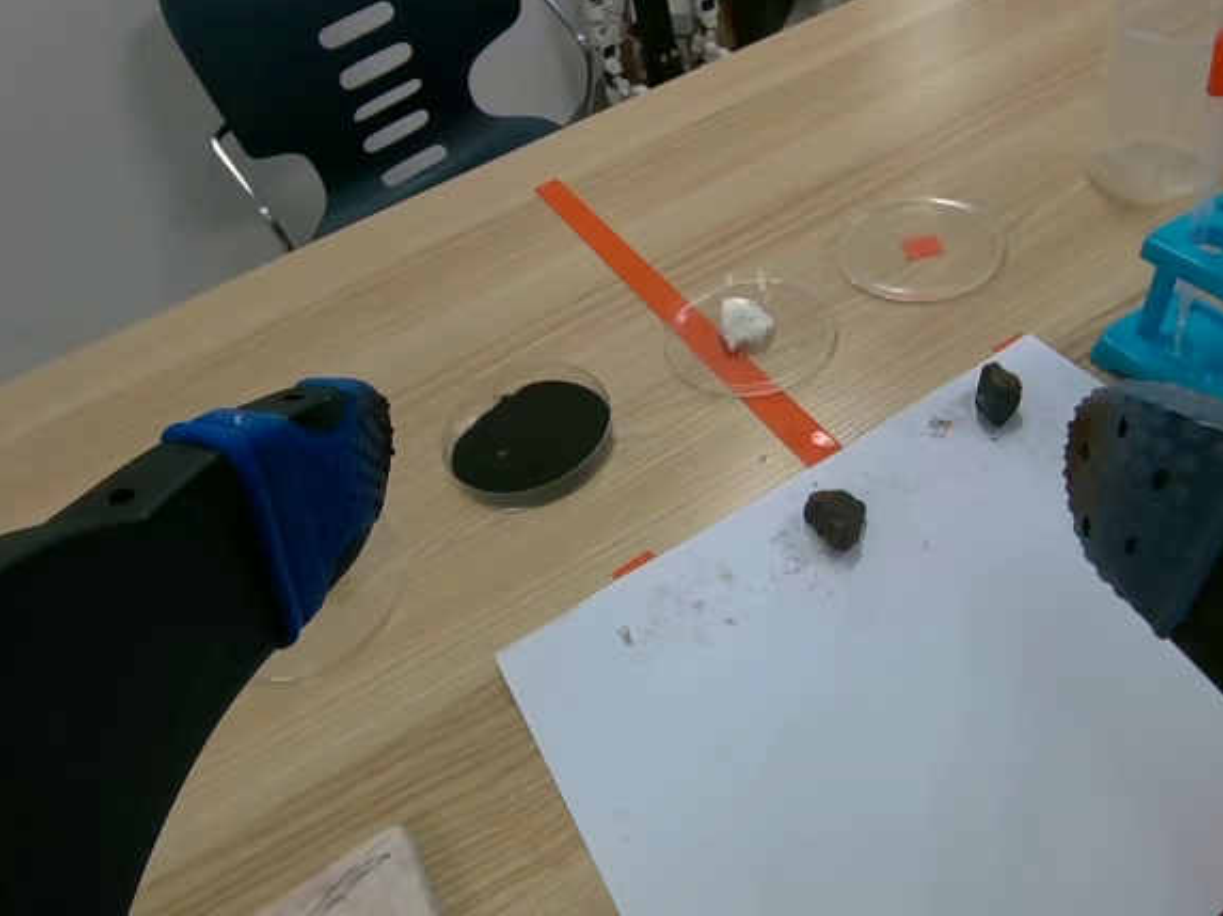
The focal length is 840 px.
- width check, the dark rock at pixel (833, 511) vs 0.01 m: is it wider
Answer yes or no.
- yes
